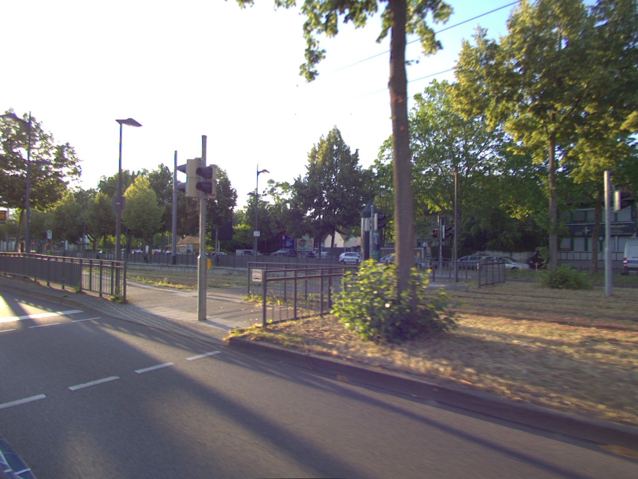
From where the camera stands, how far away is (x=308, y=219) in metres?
37.8

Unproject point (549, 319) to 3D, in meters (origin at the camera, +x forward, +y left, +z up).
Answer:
(7.56, -4.29, -1.45)

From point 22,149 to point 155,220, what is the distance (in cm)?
1506

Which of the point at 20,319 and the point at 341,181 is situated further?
the point at 341,181

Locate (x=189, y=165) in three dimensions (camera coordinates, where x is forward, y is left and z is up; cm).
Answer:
(765, 253, 140)

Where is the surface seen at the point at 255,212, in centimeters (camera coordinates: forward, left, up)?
(4177, 669, 278)

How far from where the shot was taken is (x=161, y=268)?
86.8 feet

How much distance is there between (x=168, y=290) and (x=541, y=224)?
1282cm

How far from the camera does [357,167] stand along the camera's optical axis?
37.5 meters

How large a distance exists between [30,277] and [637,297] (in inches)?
776

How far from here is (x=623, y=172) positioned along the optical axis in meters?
12.9

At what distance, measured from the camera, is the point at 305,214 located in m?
35.6

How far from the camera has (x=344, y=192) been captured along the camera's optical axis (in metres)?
32.5

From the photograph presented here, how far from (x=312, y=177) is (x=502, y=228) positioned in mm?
21353

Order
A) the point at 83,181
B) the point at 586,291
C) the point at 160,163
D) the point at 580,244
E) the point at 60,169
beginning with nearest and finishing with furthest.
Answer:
the point at 586,291, the point at 60,169, the point at 83,181, the point at 580,244, the point at 160,163

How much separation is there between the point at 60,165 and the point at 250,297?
45.4ft

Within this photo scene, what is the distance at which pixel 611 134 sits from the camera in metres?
13.3

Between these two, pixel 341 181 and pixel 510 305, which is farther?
pixel 341 181

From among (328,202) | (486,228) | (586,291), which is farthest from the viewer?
(486,228)

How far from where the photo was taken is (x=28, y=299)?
11106 millimetres

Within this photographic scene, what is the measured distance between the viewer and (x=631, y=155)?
42.0ft

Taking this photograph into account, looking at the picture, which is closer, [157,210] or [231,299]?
[231,299]

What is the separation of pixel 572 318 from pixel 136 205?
31327 millimetres
